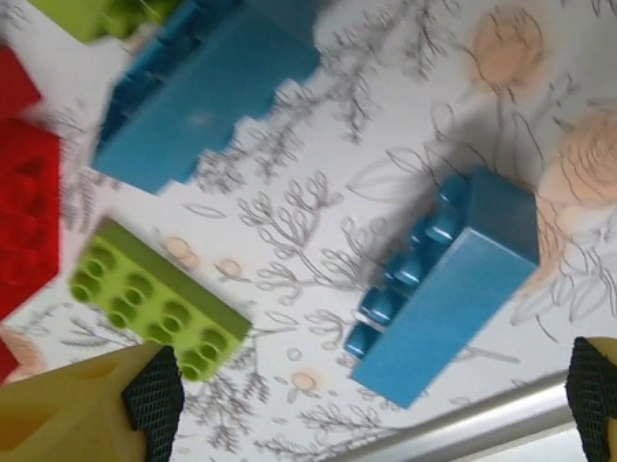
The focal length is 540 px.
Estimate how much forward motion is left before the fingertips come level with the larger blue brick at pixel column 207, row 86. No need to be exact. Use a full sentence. Projected onto the approach axis, the distance from the fingertips to the larger blue brick at pixel column 207, row 86 comes to 45 millimetres.
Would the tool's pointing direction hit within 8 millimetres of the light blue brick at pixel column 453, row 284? no
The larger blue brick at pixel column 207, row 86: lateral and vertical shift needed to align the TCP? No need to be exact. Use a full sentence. To line the gripper up with the larger blue brick at pixel column 207, row 86, it should move 36 millimetres to the left and 37 millimetres up.
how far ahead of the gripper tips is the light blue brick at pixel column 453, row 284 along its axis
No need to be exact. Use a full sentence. Looking down the gripper's axis, the fingertips are behind the light blue brick at pixel column 453, row 284 by 33 millimetres.
